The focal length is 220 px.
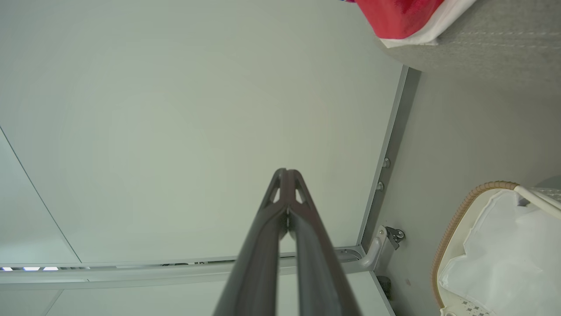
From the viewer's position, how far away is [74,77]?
0.535 meters

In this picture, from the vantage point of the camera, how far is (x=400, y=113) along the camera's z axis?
728 mm

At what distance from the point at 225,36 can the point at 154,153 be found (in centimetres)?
40.4

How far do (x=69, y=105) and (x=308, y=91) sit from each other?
0.666m

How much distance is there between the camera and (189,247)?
849mm

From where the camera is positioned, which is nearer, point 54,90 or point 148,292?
point 54,90

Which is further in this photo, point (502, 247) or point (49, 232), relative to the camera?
point (49, 232)

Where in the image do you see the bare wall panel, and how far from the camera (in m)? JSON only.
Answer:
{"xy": [197, 109], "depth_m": 0.619}

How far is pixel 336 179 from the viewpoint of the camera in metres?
0.786

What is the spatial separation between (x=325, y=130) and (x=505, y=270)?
0.511 metres

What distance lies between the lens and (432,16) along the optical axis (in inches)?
6.69

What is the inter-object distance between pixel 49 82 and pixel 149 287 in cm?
71.0

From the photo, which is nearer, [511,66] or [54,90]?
[511,66]

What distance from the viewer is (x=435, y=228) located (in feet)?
1.991

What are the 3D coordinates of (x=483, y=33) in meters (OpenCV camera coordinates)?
(0.153, -0.094, 0.153)

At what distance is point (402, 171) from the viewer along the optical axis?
748 millimetres

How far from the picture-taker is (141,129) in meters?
0.619

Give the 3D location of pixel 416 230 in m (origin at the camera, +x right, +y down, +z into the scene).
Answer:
(0.442, 0.234, 0.685)
